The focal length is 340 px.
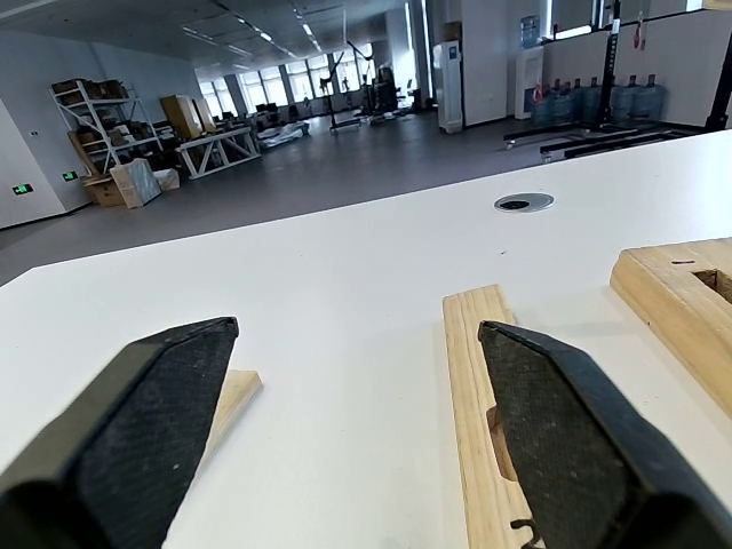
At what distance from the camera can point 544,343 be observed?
2.89 inches

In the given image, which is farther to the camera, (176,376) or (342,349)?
(342,349)

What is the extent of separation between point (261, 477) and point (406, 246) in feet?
0.79

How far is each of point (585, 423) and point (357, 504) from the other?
0.11 meters

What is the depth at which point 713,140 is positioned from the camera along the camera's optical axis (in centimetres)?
42.9

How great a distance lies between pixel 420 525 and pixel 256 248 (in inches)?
13.80

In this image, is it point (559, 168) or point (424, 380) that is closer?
point (424, 380)

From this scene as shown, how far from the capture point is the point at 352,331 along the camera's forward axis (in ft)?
0.79

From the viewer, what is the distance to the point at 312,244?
392mm

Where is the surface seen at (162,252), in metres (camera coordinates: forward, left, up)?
(0.472, 0.274, 0.064)

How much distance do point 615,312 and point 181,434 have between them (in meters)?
0.23

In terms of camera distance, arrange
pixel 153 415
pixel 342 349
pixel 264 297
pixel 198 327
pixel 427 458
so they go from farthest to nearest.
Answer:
pixel 264 297
pixel 342 349
pixel 427 458
pixel 198 327
pixel 153 415

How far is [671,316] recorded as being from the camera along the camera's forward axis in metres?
0.17

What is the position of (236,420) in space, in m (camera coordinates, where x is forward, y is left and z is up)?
(0.192, 0.071, -0.066)

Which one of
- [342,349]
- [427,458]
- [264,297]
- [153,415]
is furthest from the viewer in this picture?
[264,297]

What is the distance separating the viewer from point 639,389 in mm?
158

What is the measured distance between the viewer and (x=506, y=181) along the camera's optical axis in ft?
1.46

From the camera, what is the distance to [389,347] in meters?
0.22

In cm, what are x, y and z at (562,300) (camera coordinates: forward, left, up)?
(22.3, -12.6, 0.0)

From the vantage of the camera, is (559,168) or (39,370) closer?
(39,370)

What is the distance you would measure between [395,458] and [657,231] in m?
0.28

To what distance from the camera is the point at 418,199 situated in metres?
0.45

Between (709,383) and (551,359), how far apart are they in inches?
5.47
